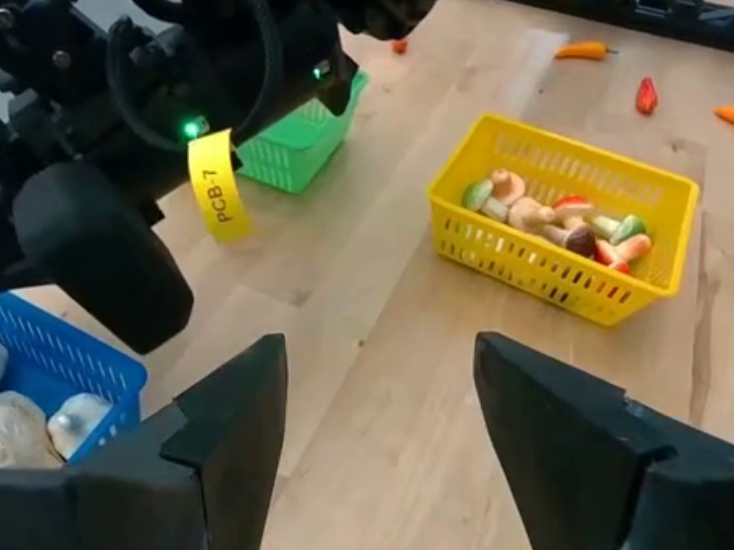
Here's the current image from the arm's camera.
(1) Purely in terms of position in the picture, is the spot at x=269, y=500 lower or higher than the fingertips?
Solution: lower
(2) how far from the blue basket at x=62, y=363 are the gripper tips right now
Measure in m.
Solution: about 0.23 m
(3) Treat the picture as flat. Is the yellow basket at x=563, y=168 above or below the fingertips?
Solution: above
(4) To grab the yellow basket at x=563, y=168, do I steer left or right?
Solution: right
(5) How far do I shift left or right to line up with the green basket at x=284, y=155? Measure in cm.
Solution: left by 4 cm
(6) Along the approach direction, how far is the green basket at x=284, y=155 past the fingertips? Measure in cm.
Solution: about 28 cm
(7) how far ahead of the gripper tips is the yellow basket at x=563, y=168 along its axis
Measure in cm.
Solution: about 28 cm
